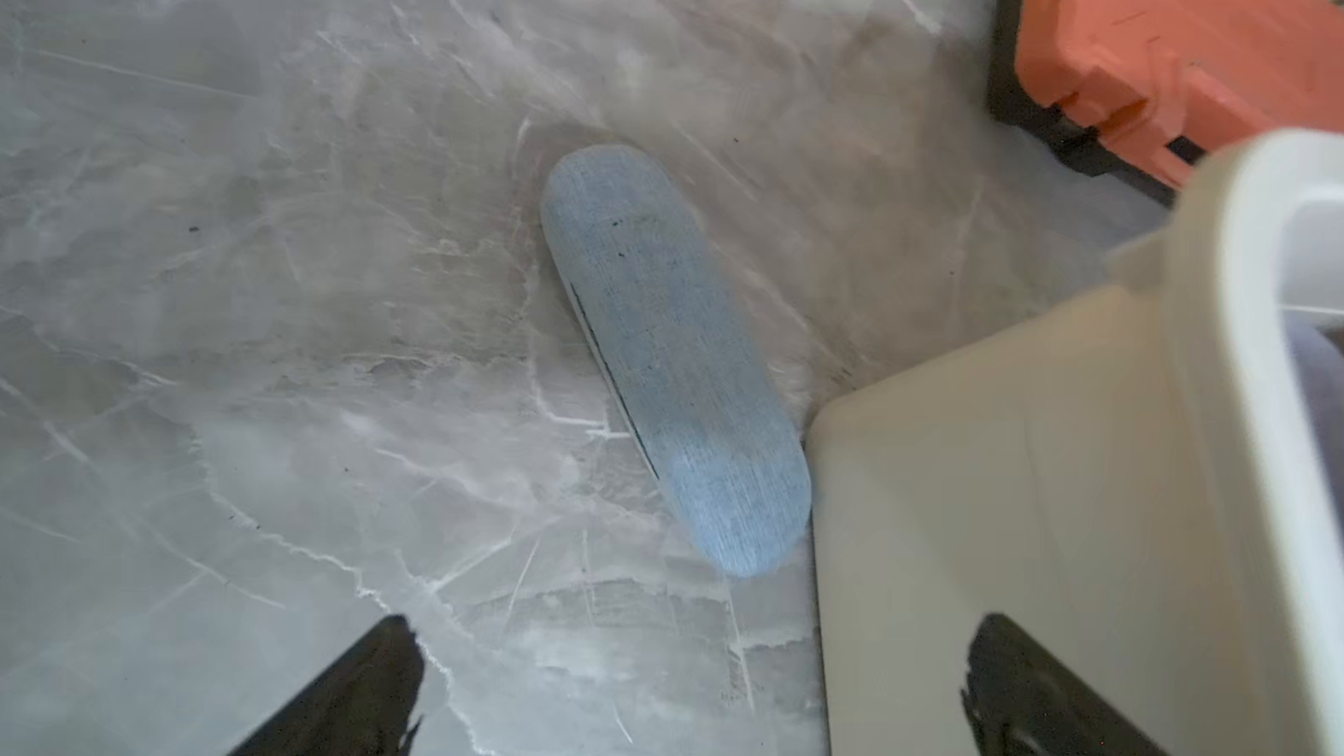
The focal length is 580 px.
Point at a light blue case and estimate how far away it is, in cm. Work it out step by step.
Location: (675, 351)
Opposite edges: (578, 151), (779, 561)
Apparent span = √((779 − 578)² + (561 − 151)²) = 457 px
Physical span ≈ 16.1 cm
Distance from the camera = focal length × physical span ÷ apparent span = 580 × 16.1 ÷ 457 = 20.4 cm
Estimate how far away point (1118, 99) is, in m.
0.305
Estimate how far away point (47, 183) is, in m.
0.185
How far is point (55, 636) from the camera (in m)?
0.162
